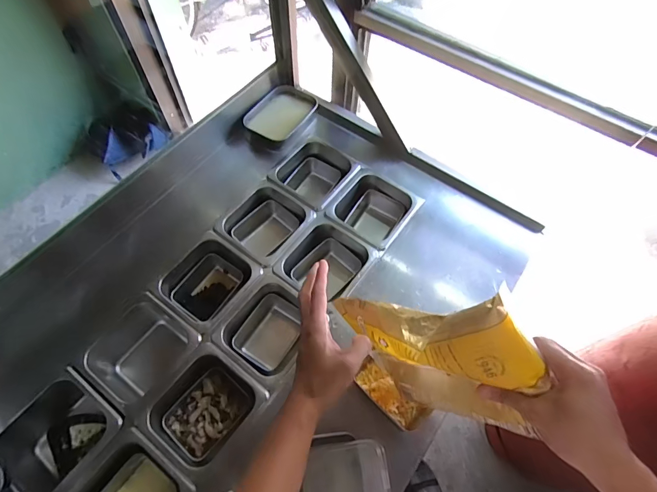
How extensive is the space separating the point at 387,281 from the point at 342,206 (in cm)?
21.5

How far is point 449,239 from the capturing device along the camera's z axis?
32.77 inches

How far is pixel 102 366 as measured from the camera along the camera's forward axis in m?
0.744

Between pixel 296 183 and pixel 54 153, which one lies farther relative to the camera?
pixel 54 153

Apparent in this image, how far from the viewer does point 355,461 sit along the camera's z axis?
57.9cm

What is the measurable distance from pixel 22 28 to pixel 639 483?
2158 millimetres

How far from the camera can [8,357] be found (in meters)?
0.724

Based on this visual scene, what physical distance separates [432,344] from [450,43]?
62.5cm

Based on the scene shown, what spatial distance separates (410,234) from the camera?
0.837 metres

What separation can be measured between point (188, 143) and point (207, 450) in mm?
686

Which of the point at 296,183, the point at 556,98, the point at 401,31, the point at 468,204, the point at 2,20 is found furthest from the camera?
the point at 2,20

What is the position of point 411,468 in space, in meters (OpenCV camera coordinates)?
(0.138, 0.368, 0.637)

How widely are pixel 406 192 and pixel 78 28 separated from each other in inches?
61.39

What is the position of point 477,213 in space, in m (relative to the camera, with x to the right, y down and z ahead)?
(0.343, -0.074, 0.886)

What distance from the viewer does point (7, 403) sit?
71.0 centimetres

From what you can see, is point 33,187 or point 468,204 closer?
point 468,204

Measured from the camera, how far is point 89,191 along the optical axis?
6.000 feet

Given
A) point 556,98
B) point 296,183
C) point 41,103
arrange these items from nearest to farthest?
point 556,98, point 296,183, point 41,103

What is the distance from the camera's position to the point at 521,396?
41.0cm

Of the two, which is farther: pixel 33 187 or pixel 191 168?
pixel 33 187

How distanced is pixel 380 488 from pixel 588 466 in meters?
0.292

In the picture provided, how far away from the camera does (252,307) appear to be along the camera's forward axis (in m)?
0.764

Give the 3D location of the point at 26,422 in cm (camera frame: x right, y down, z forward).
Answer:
(-54.0, 31.5, 68.8)
